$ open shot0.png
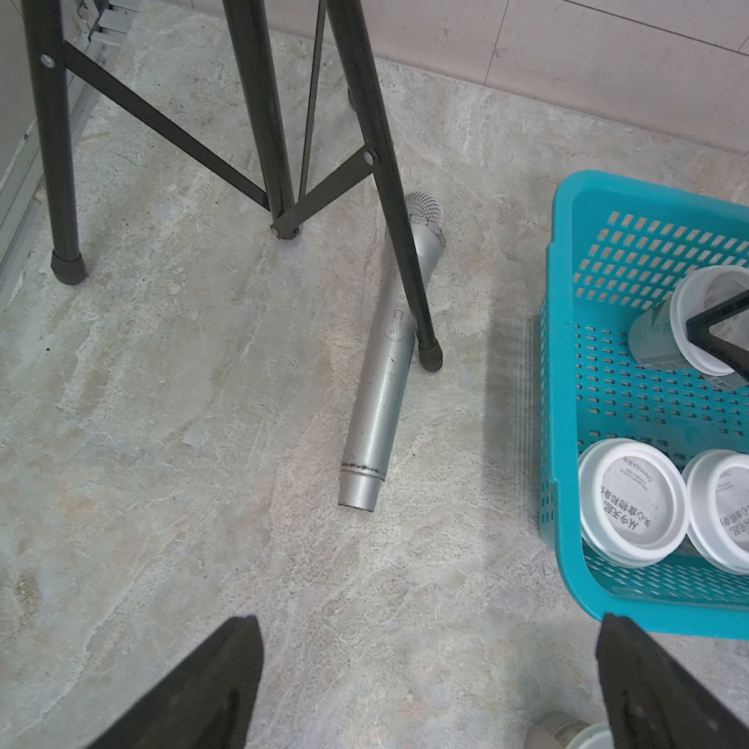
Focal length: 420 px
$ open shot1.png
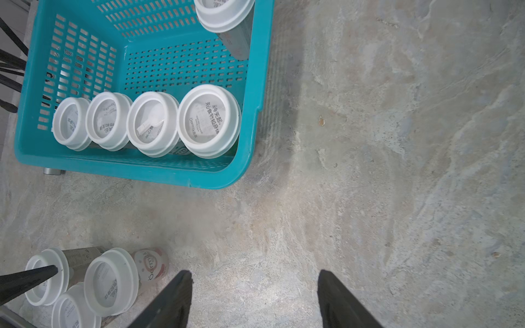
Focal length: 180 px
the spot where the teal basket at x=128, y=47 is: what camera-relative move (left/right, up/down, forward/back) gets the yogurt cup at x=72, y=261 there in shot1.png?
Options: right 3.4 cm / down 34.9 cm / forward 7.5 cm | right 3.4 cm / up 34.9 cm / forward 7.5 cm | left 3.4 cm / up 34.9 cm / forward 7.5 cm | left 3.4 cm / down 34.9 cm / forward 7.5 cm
right 3.4 cm / up 34.9 cm / forward 7.5 cm
